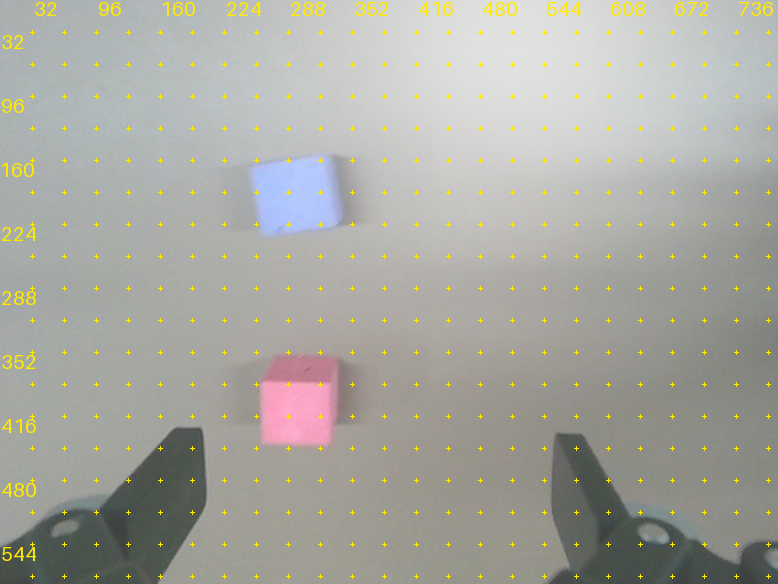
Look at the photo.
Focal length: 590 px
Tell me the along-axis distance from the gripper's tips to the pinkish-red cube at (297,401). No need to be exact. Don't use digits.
three hundred forty-one millimetres
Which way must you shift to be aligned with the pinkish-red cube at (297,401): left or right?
left
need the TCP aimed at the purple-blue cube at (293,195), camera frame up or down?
up
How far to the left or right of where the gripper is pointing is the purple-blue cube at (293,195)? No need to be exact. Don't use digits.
ninety millimetres left
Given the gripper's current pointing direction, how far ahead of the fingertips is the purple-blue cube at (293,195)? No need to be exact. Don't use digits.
three hundred twenty-three millimetres
